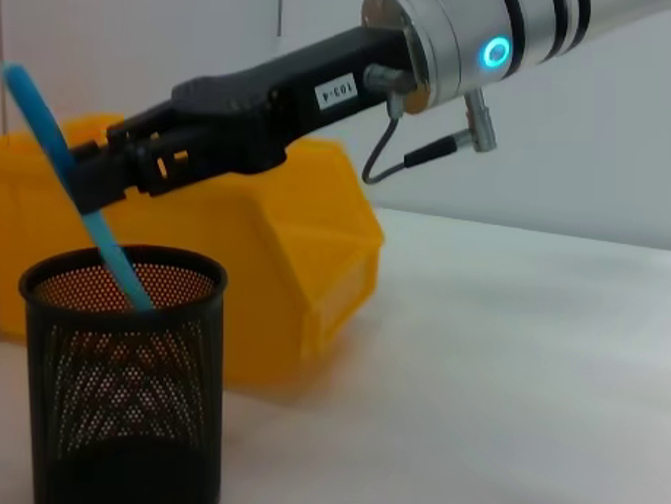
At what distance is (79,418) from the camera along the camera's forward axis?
344mm

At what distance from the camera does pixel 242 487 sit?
16.09 inches

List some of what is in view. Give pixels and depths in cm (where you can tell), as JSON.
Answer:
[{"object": "blue stick", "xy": [73, 196]}, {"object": "pen holder", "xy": [123, 415], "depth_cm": 34.4}]

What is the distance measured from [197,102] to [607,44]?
552 millimetres

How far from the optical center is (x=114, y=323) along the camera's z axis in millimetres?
326

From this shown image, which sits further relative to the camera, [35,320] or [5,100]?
[5,100]

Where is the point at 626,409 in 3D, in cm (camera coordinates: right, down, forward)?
(16.2, 8.8, 50.5)

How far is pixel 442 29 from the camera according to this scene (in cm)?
34.5

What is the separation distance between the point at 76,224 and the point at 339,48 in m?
0.22

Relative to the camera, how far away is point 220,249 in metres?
0.47

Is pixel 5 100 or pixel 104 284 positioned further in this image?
pixel 5 100

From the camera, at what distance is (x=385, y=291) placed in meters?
0.66

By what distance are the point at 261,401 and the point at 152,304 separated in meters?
0.12

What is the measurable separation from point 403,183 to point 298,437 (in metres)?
0.47

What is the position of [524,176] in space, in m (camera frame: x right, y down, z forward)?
(0.180, -0.072, 0.848)

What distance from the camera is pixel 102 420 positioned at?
1.127ft

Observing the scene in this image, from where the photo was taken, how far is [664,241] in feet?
2.71
